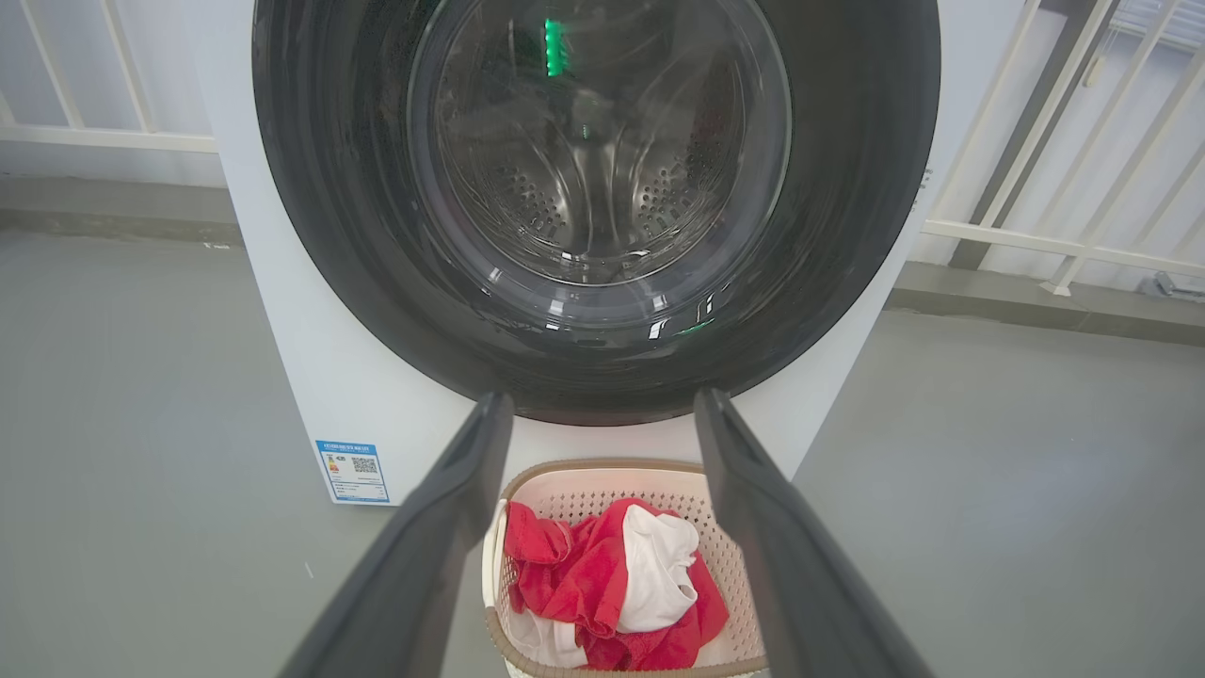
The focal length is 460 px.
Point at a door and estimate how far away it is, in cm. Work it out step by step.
Location: (329, 234)
Edges: (287, 212), (906, 212)
Apparent size = 906 - 287 = 619 px
True size ≈ 48.7 cm
Depth = focal length * true size / apparent size = 460 * 48.7 / 619 = 36.2 cm
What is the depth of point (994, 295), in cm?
142.4
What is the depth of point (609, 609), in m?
0.44
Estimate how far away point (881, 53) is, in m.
0.30
